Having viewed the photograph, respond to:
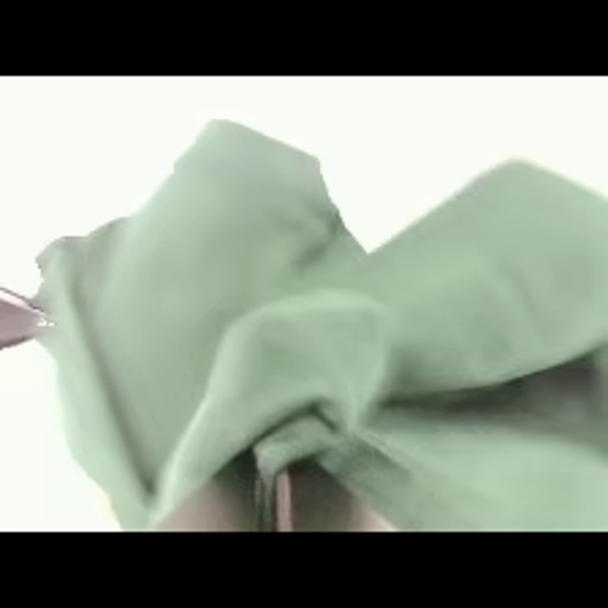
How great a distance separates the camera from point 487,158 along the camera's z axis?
0.999 feet

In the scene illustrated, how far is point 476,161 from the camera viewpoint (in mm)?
308

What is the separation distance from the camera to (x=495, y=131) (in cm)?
30.2

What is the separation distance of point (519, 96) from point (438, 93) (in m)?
0.043

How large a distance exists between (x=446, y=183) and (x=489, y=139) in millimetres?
28

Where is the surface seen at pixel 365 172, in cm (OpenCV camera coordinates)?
(5.7, -9.4, 35.2)

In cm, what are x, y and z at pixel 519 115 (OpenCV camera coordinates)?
(12.1, -10.5, 29.5)

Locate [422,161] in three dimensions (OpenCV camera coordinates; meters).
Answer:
(0.083, -0.093, 0.328)

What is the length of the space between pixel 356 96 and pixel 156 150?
178 millimetres

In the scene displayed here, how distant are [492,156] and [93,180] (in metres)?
0.337

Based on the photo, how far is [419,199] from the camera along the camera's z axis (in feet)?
1.078

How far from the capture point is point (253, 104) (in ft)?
1.338

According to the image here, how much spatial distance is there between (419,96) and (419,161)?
0.114ft

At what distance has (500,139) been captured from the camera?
0.301 metres

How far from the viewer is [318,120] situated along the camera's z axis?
0.373m

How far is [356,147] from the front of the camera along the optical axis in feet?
1.167

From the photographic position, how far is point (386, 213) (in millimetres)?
342
